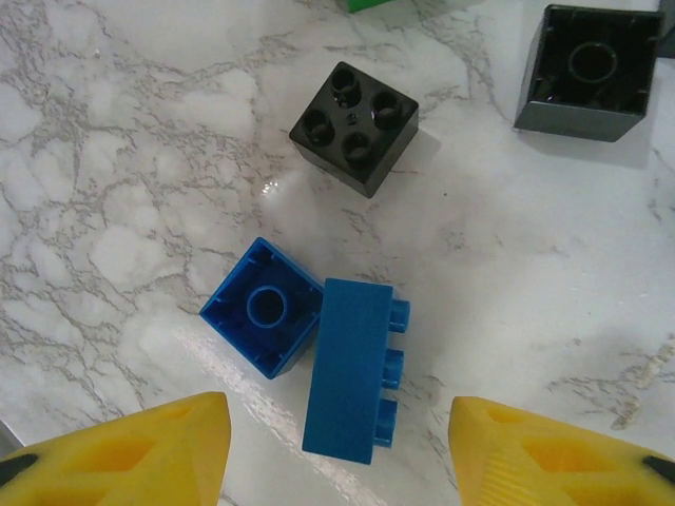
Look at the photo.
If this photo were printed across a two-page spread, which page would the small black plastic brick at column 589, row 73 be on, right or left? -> right
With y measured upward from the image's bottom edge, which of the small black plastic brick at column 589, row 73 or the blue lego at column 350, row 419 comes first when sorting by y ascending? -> the blue lego
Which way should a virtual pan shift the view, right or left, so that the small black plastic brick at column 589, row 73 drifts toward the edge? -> left
